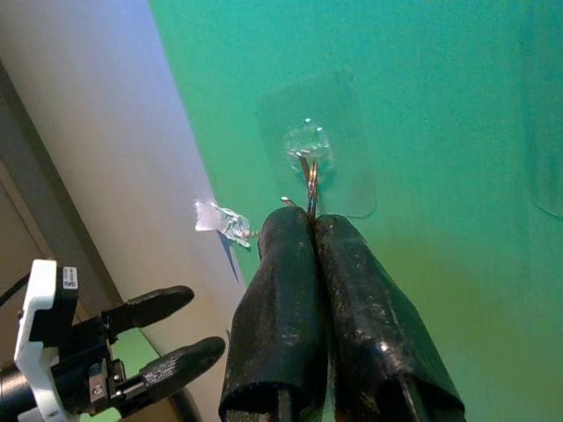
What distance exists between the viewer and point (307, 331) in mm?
58

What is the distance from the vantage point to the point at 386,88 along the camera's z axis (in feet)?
0.373

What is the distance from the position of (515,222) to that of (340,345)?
0.076 m

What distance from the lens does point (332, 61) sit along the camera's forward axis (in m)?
0.125

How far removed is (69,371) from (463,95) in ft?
0.916

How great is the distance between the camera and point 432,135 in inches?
4.27

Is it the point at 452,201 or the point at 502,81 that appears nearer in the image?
the point at 502,81

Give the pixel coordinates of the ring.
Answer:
[310, 189]

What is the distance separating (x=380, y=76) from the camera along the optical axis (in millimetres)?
114

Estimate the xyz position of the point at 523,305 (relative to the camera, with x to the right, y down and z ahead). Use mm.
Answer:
(77, 31, 113)

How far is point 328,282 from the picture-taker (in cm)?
7.0

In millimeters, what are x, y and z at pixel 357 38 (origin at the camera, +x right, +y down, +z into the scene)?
(24, -54, 114)

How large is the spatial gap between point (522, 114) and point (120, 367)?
28.3cm

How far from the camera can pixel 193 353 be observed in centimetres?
26.5

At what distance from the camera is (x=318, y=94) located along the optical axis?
0.135 m

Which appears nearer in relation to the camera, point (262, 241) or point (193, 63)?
point (262, 241)

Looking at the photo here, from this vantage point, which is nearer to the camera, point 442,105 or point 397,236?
point 442,105
